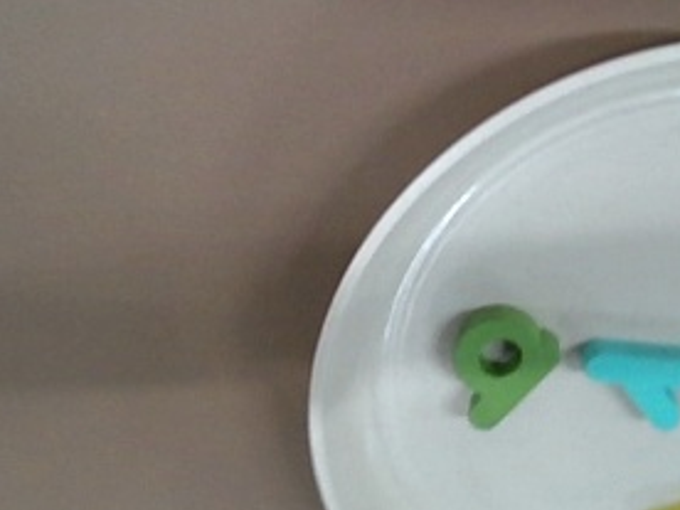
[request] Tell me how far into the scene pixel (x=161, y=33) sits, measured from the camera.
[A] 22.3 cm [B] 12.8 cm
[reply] [A] 22.3 cm
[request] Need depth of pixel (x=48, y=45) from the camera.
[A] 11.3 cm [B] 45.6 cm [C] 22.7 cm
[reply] [C] 22.7 cm
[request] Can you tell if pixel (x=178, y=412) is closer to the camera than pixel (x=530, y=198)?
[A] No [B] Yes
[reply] [A] No
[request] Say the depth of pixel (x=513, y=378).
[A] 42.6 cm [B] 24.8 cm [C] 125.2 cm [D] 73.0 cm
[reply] [B] 24.8 cm
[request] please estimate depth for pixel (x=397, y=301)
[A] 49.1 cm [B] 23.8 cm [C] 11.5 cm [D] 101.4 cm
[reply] [B] 23.8 cm
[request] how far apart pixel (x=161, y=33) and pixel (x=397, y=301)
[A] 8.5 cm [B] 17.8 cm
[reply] [A] 8.5 cm
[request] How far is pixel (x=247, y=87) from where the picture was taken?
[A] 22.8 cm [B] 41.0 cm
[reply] [A] 22.8 cm
